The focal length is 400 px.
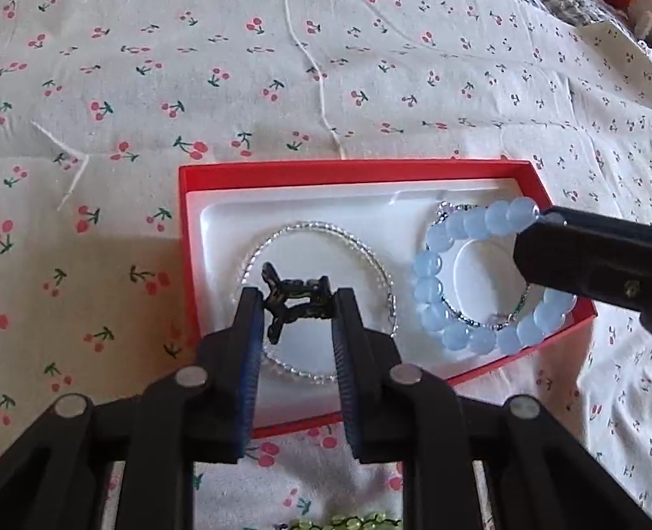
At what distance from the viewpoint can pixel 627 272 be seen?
0.081 m

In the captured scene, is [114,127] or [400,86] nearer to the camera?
[114,127]

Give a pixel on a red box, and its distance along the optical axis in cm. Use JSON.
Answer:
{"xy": [364, 173], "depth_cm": 16.0}

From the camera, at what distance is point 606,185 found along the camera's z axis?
307mm

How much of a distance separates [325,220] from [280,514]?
0.124 metres

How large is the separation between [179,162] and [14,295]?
104mm

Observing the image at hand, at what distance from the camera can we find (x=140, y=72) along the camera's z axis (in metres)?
0.177

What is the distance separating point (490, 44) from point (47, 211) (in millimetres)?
398

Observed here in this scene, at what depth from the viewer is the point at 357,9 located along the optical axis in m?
0.272

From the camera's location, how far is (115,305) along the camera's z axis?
0.145 metres

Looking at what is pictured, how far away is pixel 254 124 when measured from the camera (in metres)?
0.208

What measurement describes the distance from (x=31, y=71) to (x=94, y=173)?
80mm

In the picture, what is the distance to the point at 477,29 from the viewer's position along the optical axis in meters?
0.321

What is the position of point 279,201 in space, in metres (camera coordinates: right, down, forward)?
(-0.018, -0.024, 0.151)

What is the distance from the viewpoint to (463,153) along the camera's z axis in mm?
244

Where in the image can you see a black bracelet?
[290, 296]

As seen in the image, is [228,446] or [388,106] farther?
[388,106]

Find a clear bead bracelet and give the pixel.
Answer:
[364,247]

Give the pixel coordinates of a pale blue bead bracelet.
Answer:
(432, 280)

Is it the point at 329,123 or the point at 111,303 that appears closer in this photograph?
the point at 111,303

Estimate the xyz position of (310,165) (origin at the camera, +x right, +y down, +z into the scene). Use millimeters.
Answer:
(-6, -37, 146)
